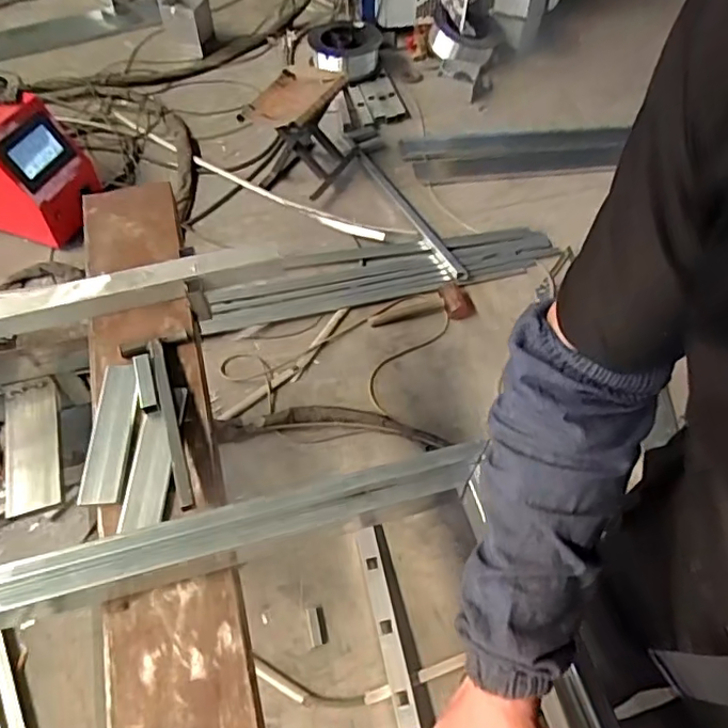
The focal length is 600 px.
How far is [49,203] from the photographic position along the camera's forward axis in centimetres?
171.0

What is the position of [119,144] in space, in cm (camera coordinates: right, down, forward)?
(-87.3, -78.2, 212.3)

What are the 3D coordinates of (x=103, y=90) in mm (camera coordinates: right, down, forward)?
(-1012, -1062, 2311)

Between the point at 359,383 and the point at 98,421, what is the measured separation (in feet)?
2.838

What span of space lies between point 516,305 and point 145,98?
1633mm

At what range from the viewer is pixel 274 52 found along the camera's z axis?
243.9 centimetres

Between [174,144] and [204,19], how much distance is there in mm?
704

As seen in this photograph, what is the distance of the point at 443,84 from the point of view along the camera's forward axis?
2254 millimetres

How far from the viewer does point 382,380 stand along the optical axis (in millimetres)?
1581

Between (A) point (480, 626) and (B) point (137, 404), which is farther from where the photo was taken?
(B) point (137, 404)

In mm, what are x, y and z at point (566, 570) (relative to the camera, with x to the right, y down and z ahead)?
(143, 146, 422)

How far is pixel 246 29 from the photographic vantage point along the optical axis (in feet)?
8.261

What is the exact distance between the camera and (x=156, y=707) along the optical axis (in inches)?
24.09

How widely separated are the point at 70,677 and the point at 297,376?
822 millimetres

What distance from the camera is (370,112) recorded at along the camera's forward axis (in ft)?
7.334

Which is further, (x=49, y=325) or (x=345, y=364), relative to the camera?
(x=345, y=364)

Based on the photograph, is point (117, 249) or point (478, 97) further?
point (478, 97)

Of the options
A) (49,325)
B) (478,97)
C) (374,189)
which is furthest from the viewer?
(478,97)

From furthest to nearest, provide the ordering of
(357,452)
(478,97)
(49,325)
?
1. (478,97)
2. (357,452)
3. (49,325)

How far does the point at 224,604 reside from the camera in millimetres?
674

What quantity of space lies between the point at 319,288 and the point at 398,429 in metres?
0.502

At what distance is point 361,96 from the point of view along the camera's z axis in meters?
2.215

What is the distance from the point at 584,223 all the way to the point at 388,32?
1.110m
